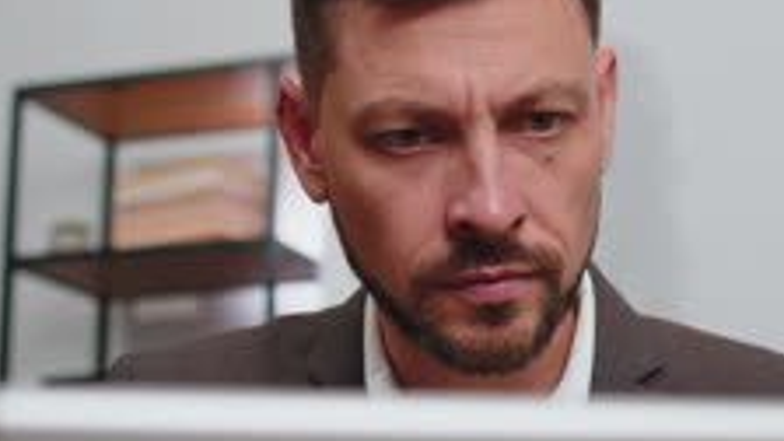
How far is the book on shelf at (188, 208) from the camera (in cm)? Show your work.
Edges: (113, 207), (265, 195)
Physical span ≈ 25.4 cm
Span in pixels = √((265 − 113)² + (207 − 195)²) = 152 px
Focal length ≈ 1490 px
Distance = focal length × physical span / span in pixels = 1490 × 25.4 / 152 = 249.0 cm
